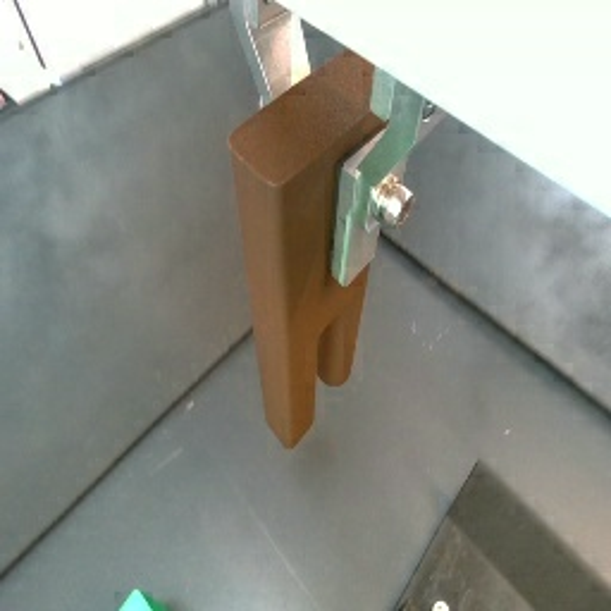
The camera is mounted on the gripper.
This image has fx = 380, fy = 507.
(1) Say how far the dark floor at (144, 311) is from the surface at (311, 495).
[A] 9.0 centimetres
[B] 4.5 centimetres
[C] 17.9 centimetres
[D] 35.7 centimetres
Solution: [C] 17.9 centimetres
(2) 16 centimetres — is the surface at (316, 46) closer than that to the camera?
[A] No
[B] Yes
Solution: [A] No
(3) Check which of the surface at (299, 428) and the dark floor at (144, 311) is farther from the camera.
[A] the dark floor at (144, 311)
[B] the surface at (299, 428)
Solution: [A] the dark floor at (144, 311)
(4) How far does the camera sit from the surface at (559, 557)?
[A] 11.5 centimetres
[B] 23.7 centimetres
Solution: [B] 23.7 centimetres
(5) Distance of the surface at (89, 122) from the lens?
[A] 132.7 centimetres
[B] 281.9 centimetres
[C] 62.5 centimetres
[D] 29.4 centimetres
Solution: [D] 29.4 centimetres
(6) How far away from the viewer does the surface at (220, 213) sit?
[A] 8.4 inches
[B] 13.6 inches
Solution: [B] 13.6 inches
